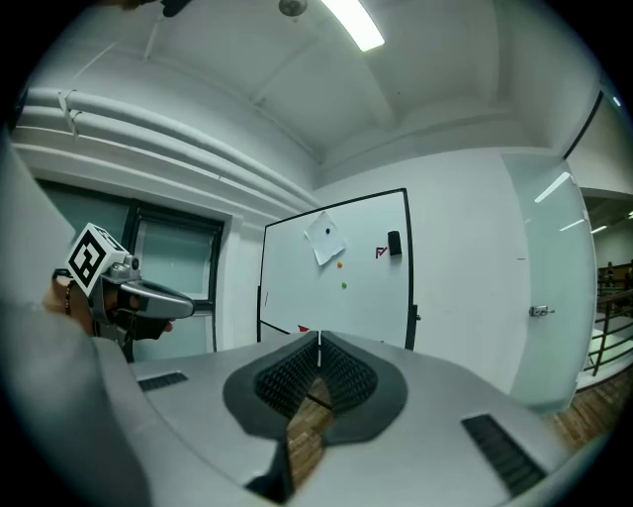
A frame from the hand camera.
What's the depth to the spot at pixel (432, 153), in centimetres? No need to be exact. 119 cm or so.
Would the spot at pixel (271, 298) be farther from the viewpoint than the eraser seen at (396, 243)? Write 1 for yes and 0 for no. 1
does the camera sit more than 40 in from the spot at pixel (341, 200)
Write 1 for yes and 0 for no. 1
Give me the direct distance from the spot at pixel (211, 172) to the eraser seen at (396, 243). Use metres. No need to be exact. Roughly 1.38 m.
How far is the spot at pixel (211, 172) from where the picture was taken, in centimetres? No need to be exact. About 94 cm.
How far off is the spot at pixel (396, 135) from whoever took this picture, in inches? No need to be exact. Somewhere near 61 in.
